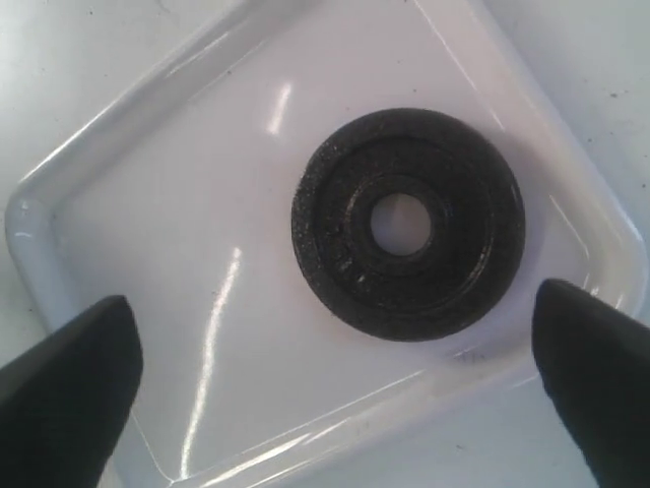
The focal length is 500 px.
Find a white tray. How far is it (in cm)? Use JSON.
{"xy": [183, 254], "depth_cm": 25.2}
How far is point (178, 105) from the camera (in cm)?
25.8
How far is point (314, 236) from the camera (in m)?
0.21
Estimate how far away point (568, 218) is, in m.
0.20
